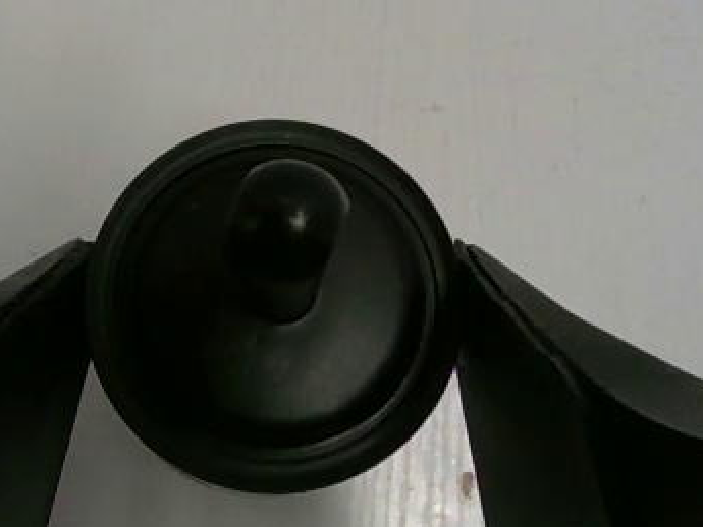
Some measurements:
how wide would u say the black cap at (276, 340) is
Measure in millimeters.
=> 57 millimeters.
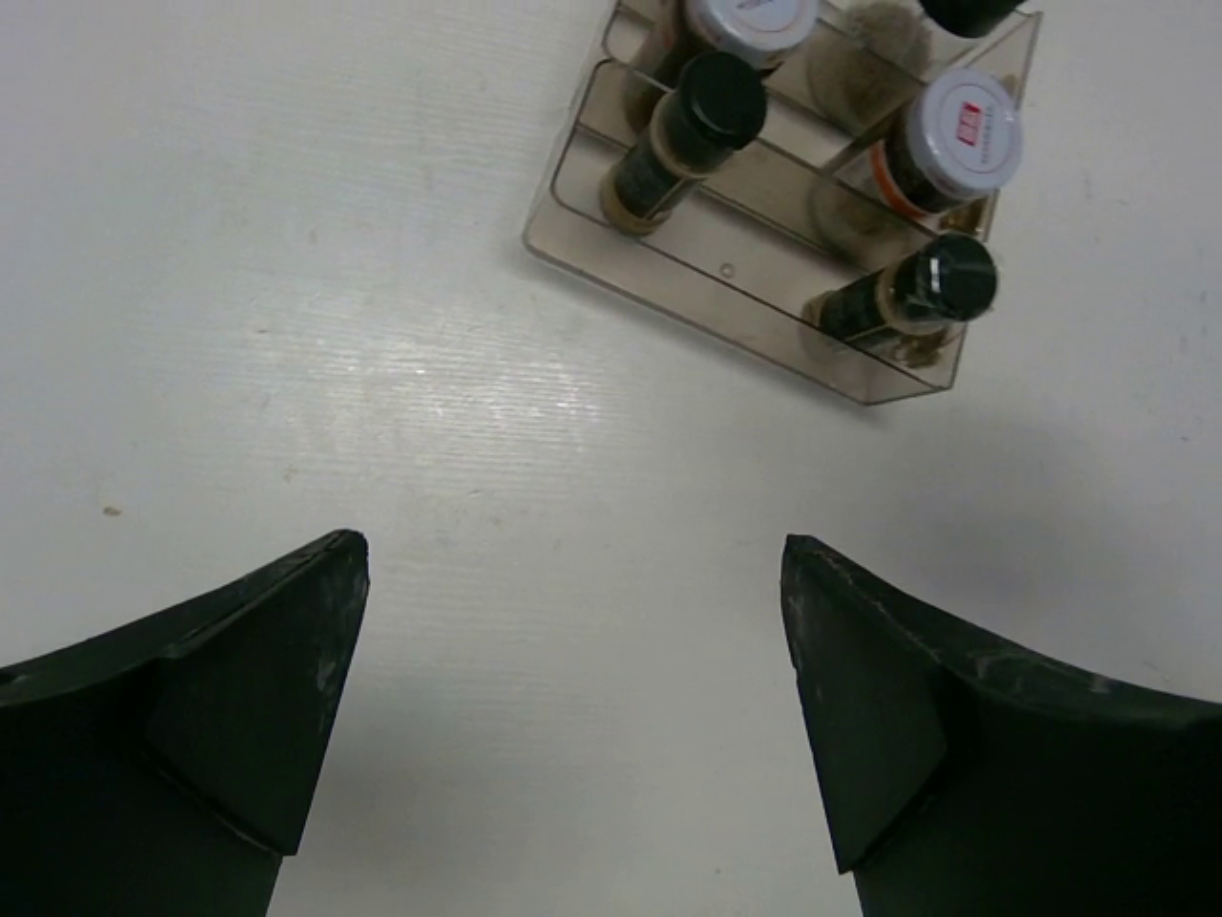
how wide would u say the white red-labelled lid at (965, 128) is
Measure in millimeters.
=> 61 millimeters.
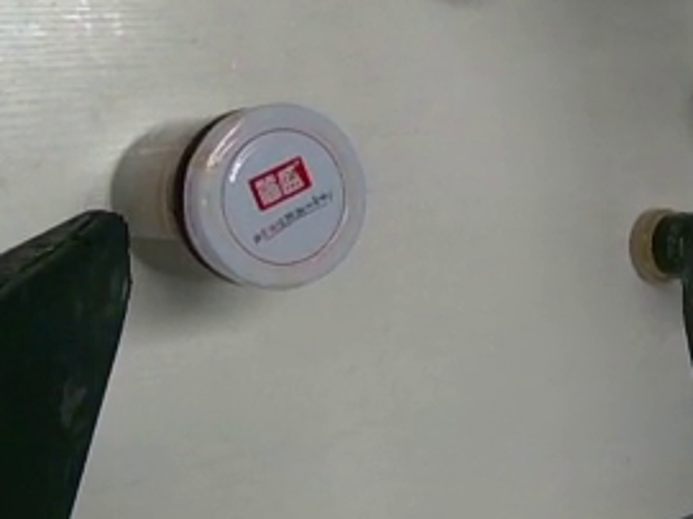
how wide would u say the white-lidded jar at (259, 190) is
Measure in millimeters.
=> 55 millimeters.
